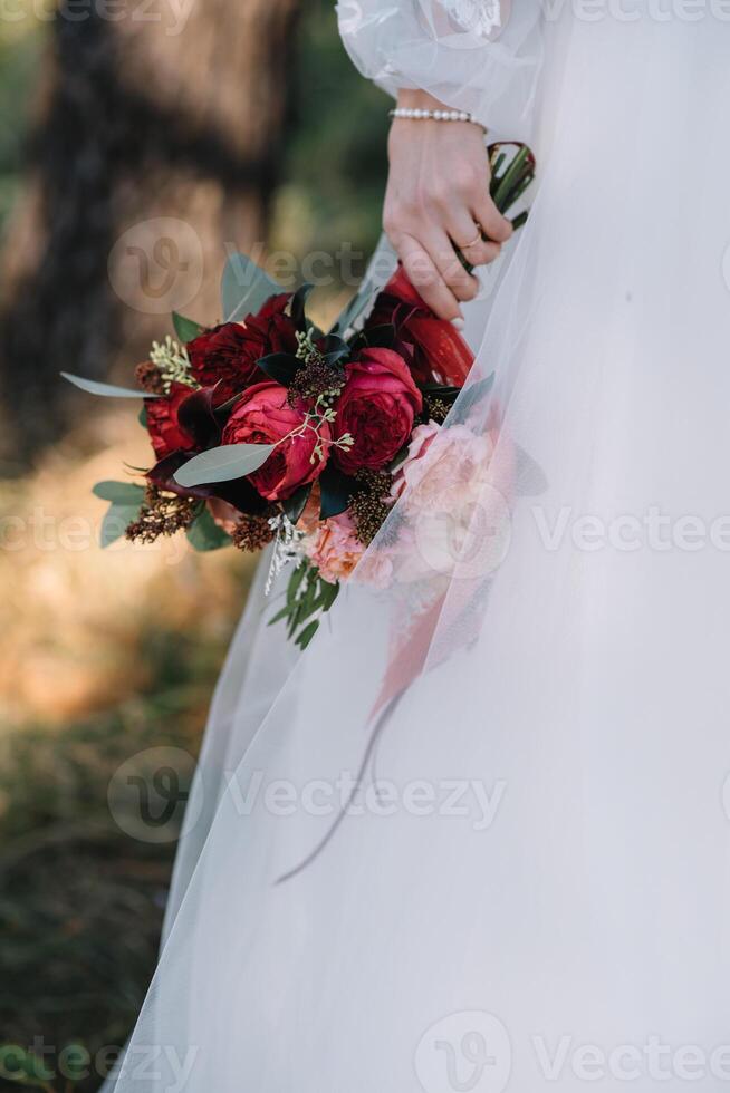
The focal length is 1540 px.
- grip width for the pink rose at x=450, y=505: 9.3 centimetres.
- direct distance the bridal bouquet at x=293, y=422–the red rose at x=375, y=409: 5.3 centimetres.
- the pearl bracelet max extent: 6.8 centimetres.
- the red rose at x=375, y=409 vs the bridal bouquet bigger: The bridal bouquet.
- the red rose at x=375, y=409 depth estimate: 97.2 centimetres.
